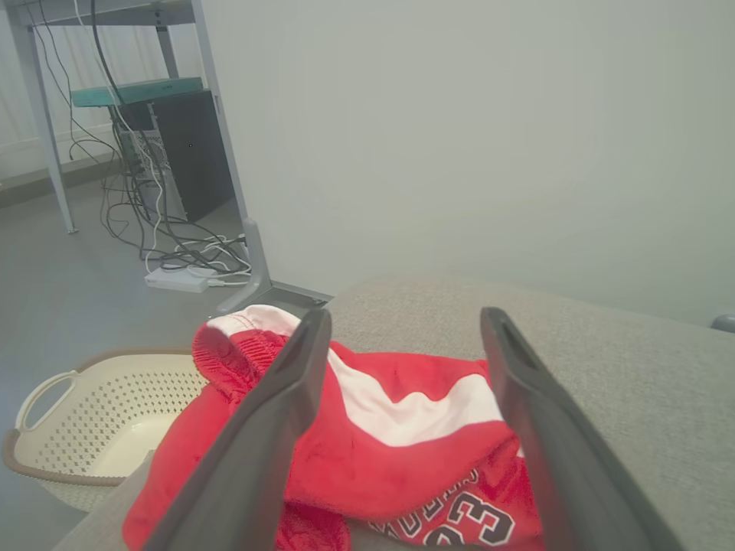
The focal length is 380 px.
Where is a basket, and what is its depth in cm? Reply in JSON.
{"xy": [83, 414], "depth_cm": 59.9}
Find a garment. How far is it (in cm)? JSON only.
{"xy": [396, 443], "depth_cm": 20.3}
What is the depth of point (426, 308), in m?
0.36
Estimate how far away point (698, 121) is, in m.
0.46
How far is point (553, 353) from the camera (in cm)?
29.0
